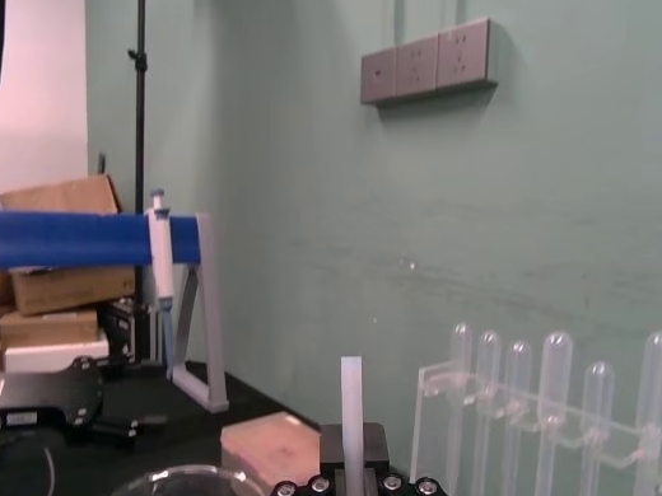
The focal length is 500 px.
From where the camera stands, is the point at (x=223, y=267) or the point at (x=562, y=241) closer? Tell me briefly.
The point at (x=562, y=241) is the nearer one.

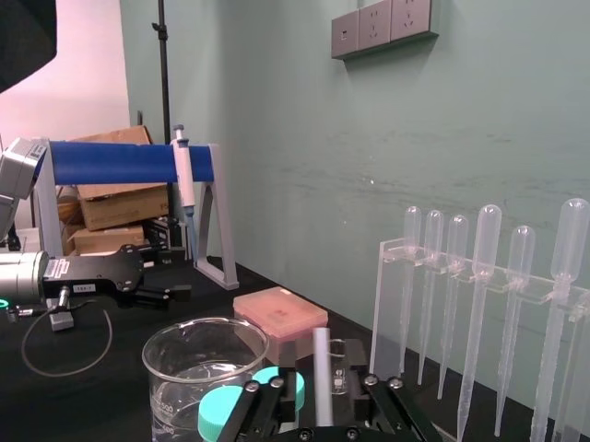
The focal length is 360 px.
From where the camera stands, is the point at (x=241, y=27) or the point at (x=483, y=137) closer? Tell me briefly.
The point at (x=483, y=137) is the nearer one.

